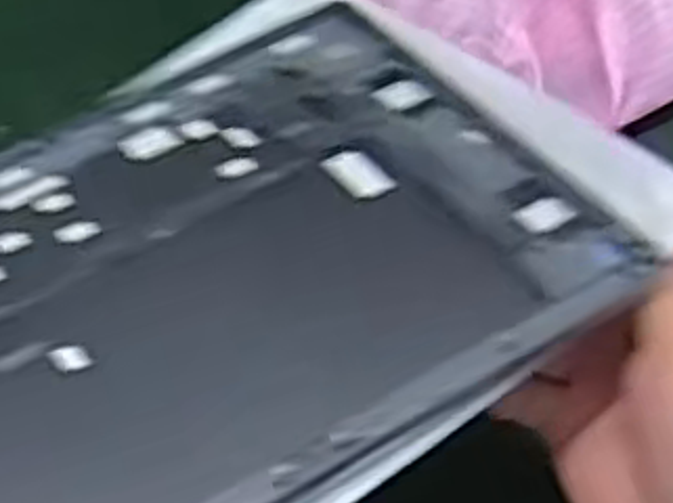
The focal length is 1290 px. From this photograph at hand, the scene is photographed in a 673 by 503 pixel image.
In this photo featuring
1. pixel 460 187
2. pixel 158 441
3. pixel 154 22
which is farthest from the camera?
pixel 154 22

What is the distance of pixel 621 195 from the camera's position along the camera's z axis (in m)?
0.419

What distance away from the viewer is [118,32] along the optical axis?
0.557 meters

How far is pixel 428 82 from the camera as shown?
464 millimetres

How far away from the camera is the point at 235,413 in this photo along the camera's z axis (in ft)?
1.201

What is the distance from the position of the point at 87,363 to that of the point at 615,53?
0.292 m

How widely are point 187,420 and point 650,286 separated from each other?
0.478ft

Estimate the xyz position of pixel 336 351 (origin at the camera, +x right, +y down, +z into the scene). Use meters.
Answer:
(0.000, 0.030, 0.383)

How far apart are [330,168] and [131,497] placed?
0.465ft

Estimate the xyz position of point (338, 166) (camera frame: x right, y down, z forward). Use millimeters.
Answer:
(0, -28, 437)

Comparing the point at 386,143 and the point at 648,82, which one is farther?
the point at 648,82

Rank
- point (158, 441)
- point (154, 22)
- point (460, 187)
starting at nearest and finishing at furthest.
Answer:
point (158, 441)
point (460, 187)
point (154, 22)

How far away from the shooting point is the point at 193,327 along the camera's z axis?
1.276 ft

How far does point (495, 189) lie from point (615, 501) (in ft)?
0.353

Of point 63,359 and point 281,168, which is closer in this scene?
point 63,359

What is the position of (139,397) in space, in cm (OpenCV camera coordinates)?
(-5.7, 4.2, 37.0)

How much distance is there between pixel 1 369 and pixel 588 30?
324mm

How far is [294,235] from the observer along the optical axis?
1.367 feet

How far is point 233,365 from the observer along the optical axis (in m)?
0.379

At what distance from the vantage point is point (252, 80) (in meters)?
0.466

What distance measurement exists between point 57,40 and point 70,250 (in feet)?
0.582

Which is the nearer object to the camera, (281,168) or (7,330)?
(7,330)

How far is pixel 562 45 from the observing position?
59.9 centimetres
